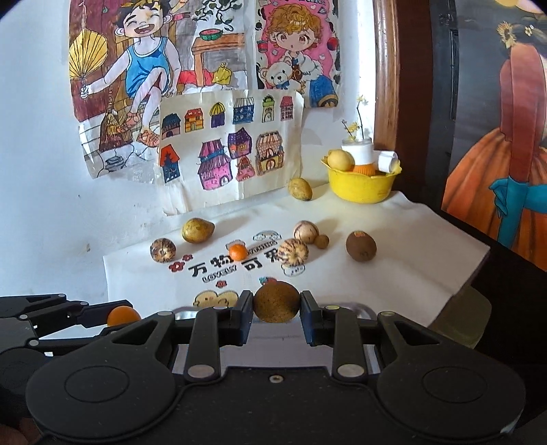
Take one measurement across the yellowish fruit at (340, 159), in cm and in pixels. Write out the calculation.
True size ≈ 6.4 cm
Edges: (327, 156), (353, 163)
Apparent size = sqrt((353 - 327)^2 + (163 - 156)^2) = 27 px
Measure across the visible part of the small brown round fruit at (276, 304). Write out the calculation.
True size ≈ 2.3 cm
Edges: (276, 281), (276, 322)
Apparent size = 322 - 281 = 41 px
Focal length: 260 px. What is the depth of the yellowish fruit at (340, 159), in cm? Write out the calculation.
Depth = focal length * true size / apparent size = 260 * 6.4 / 27 = 61.6 cm
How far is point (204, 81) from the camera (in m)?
0.449
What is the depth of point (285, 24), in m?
0.460
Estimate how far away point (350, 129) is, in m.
0.641
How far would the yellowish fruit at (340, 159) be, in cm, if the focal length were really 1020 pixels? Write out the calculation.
Depth = focal length * true size / apparent size = 1020 * 6.4 / 27 = 241.8 cm
